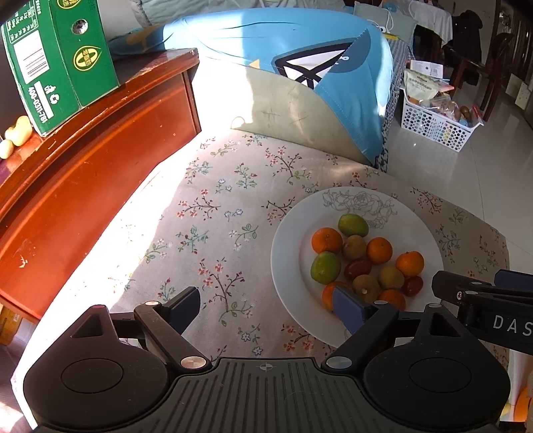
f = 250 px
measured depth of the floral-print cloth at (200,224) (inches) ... 12
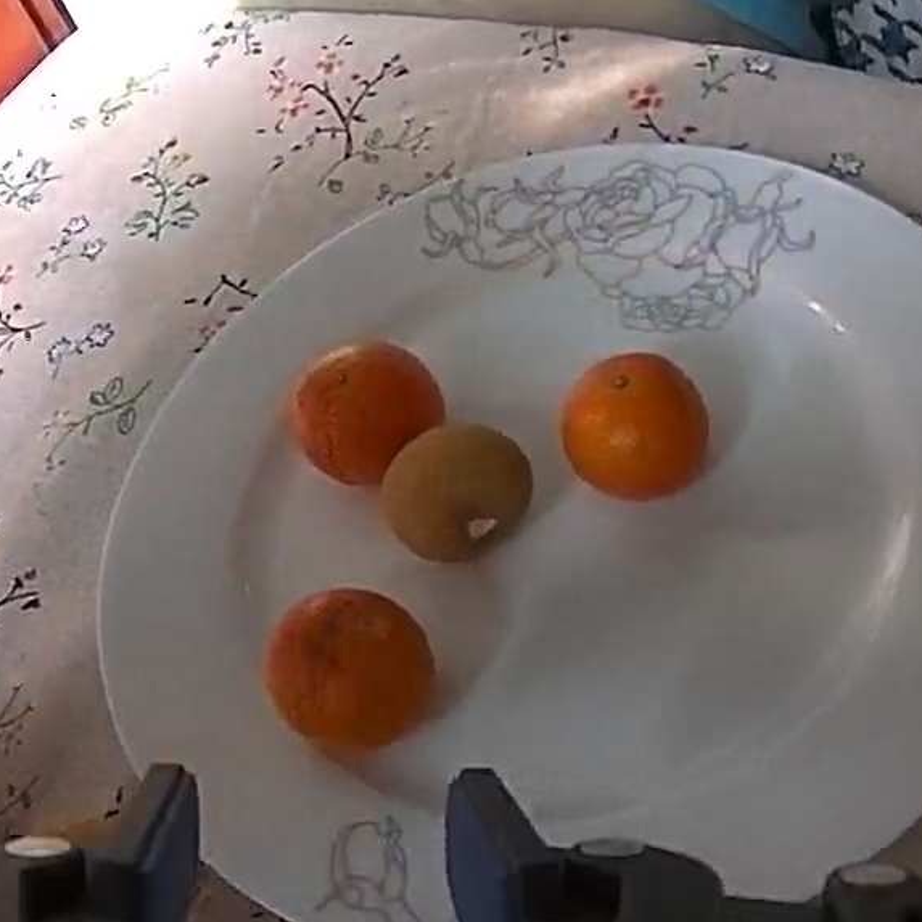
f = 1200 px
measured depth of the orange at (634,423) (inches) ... 9
